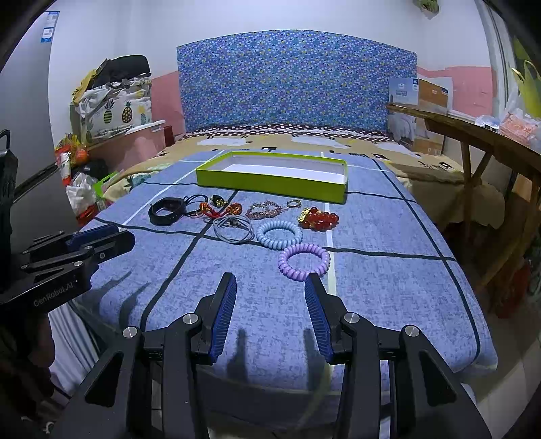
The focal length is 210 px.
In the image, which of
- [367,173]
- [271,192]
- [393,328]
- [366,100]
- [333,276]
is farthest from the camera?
[366,100]

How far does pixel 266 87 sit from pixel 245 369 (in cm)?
165.3

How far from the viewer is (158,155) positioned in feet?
3.115

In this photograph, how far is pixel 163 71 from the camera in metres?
1.223

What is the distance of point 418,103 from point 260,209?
1324mm

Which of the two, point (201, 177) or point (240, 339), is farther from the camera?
point (201, 177)

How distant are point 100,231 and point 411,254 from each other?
0.343 meters

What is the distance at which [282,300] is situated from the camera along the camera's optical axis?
17.0 cm

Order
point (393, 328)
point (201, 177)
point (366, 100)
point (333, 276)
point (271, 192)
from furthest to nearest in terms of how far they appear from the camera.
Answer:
point (366, 100), point (201, 177), point (271, 192), point (333, 276), point (393, 328)

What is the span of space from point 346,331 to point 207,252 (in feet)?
0.597

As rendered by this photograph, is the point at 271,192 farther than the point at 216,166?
No

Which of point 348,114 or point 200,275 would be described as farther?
point 348,114

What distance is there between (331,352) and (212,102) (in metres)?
1.755

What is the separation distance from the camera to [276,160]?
46.6 cm

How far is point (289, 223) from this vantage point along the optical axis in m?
0.261

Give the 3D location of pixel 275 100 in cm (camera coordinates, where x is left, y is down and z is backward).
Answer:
(-4.5, -95.4, -136.6)

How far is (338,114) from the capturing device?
1370 millimetres

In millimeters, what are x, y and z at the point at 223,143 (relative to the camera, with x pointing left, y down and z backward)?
(251, -463, -1069)

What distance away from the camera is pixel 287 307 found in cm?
16.3

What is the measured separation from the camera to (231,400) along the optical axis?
98mm

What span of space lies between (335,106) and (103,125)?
5.211ft

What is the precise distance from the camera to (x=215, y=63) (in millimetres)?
1212

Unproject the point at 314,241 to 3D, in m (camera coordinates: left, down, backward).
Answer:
(-0.053, 0.017, -0.237)
